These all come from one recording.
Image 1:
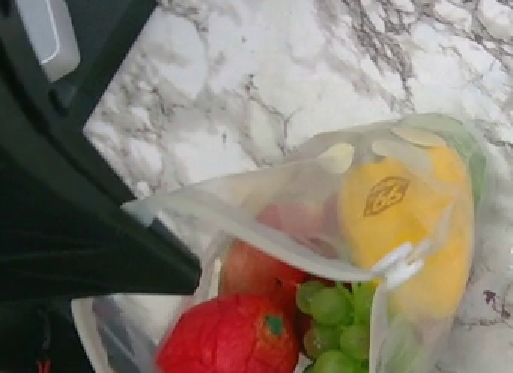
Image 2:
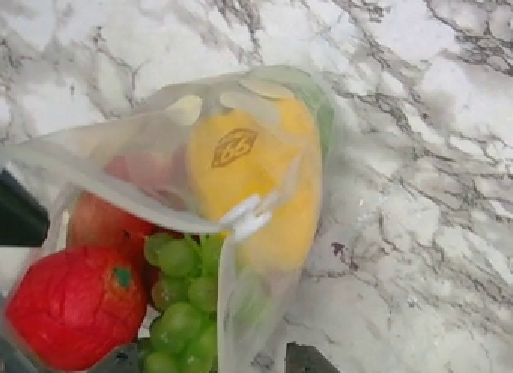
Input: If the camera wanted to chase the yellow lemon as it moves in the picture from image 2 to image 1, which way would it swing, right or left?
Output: Right
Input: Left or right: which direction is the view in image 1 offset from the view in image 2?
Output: Left
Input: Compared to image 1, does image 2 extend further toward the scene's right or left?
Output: Right
